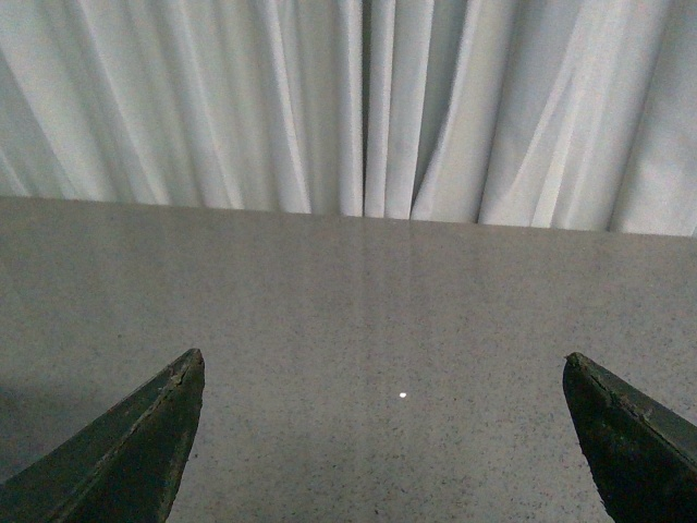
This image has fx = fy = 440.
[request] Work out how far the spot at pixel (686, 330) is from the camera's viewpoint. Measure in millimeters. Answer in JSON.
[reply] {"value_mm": 461}
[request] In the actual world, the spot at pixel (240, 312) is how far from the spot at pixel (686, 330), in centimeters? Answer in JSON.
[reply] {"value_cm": 49.1}
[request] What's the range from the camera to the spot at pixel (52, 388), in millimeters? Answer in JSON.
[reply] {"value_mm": 413}
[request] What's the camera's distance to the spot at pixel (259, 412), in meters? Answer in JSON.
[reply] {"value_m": 0.384}
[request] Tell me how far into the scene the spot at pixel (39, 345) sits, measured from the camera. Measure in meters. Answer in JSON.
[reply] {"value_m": 0.463}
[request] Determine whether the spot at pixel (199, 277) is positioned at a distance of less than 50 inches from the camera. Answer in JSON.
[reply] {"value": true}
